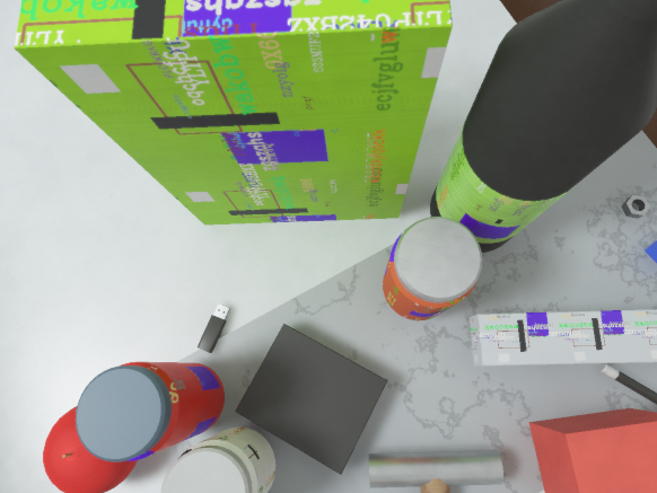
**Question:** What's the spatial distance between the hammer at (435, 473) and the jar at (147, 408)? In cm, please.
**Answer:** 23.8

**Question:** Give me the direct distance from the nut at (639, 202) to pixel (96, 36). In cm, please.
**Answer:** 48.2

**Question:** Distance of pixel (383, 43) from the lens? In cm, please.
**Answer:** 22.1

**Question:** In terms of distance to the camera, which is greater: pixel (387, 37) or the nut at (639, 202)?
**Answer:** nut at (639, 202)

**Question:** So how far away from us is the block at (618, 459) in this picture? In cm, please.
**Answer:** 35.2

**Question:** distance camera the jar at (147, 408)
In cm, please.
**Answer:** 31.6

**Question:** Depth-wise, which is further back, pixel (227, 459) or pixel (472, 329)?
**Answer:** pixel (472, 329)

